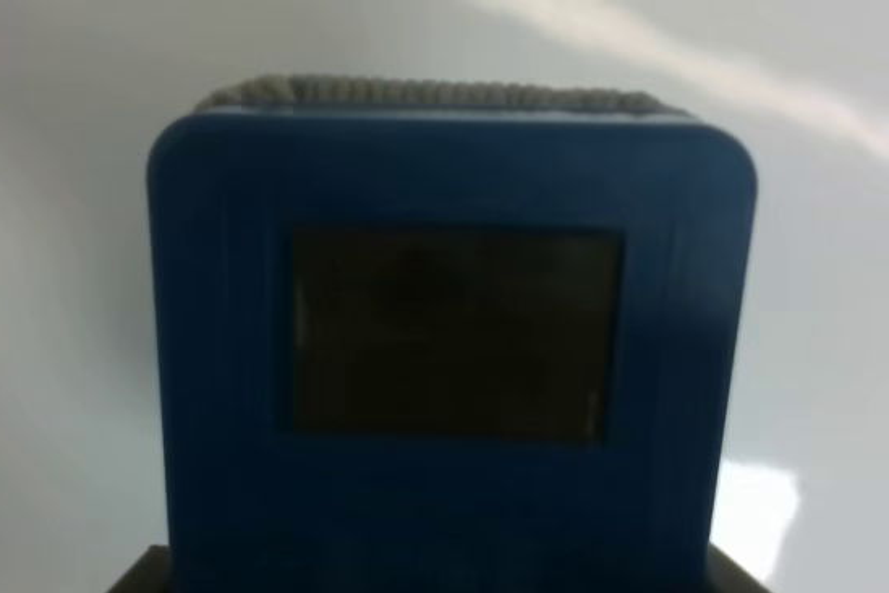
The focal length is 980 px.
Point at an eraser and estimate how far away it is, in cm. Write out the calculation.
Pixel: (454, 456)
Edges: (164, 437), (721, 437)
Size in pixels = 721 - 164 = 557 px
Actual size: about 5.2 cm
Depth = focal length * actual size / size in pixels = 980 * 5.2 / 557 = 9.1 cm
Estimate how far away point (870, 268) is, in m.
0.197
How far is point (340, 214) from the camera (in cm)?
8.6
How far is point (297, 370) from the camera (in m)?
0.090
